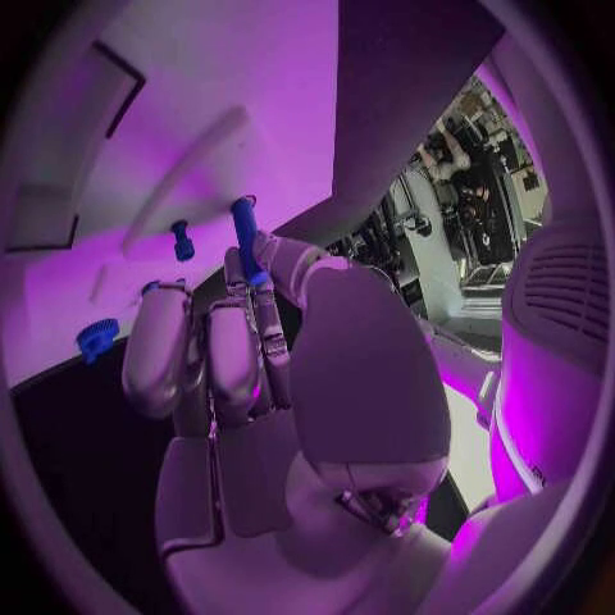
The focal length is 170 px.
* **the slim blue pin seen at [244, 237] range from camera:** 12 cm
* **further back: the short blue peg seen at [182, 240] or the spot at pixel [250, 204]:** The spot at pixel [250, 204]
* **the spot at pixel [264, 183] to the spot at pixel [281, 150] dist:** 3 cm
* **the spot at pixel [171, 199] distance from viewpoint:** 7 cm
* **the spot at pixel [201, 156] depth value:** 7 cm
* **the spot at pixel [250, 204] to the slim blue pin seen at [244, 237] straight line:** 2 cm
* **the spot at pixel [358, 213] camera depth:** 37 cm
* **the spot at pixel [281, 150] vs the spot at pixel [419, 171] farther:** The spot at pixel [419, 171]
